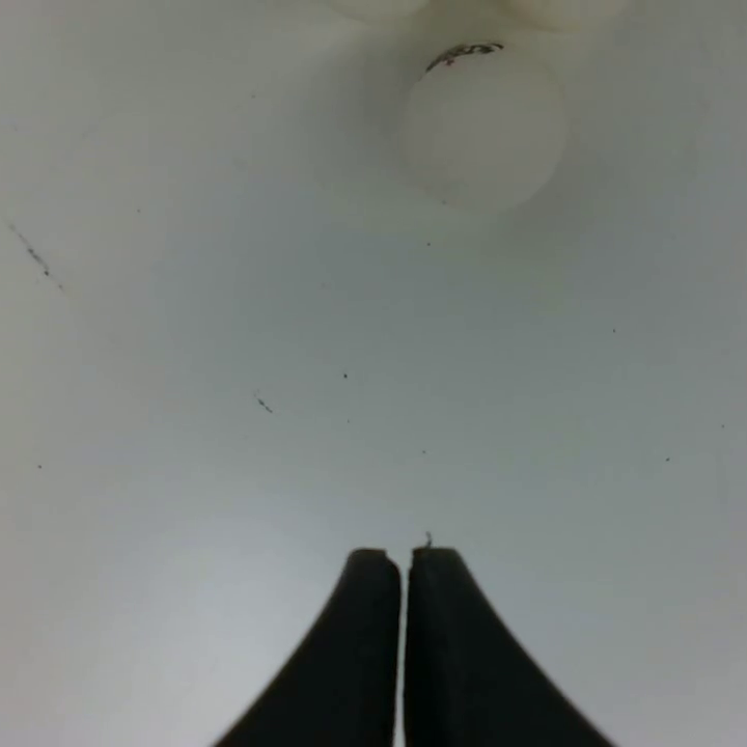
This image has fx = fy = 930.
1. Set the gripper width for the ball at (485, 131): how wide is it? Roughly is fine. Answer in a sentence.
That'd be about 38 mm.
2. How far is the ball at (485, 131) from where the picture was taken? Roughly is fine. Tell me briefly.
Depth: 215 mm.
